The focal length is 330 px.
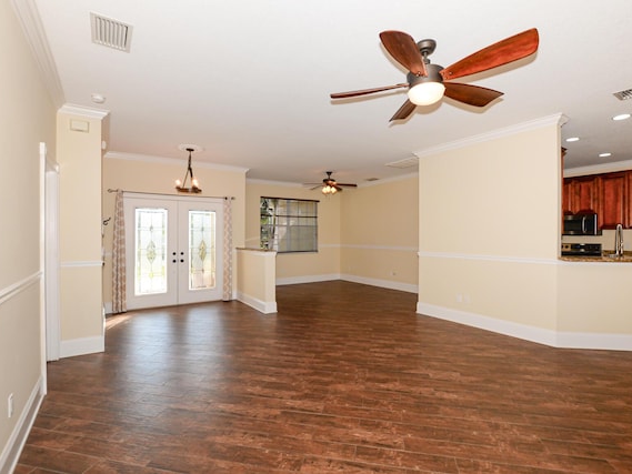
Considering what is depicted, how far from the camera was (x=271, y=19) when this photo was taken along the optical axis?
224cm

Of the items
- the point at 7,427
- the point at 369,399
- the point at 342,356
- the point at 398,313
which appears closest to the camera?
the point at 7,427

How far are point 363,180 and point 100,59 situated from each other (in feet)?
22.4

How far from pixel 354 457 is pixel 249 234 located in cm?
702

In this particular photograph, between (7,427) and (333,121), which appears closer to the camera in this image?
(7,427)

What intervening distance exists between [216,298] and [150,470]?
5069 mm

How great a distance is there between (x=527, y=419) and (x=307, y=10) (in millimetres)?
3336

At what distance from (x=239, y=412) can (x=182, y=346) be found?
185cm

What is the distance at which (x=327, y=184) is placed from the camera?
7352 millimetres

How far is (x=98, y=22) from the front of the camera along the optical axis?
7.57 ft

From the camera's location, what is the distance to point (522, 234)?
4.40 metres

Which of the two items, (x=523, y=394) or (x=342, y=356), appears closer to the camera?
(x=523, y=394)

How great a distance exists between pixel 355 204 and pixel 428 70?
24.6 ft

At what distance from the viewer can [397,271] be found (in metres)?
8.42

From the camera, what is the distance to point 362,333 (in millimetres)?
4649

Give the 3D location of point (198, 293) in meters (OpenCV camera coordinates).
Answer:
(-2.40, 1.15, 6.75)

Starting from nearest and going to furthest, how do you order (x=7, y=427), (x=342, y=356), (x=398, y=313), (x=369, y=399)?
(x=7, y=427) → (x=369, y=399) → (x=342, y=356) → (x=398, y=313)

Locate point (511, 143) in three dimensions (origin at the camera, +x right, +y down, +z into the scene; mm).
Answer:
(2696, -1287, 4481)

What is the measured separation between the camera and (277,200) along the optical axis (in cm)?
917

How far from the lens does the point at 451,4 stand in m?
2.09

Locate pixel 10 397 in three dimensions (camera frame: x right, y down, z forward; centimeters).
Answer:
(-190, 100, 208)

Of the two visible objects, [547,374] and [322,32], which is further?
[547,374]

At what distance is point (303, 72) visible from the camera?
116 inches
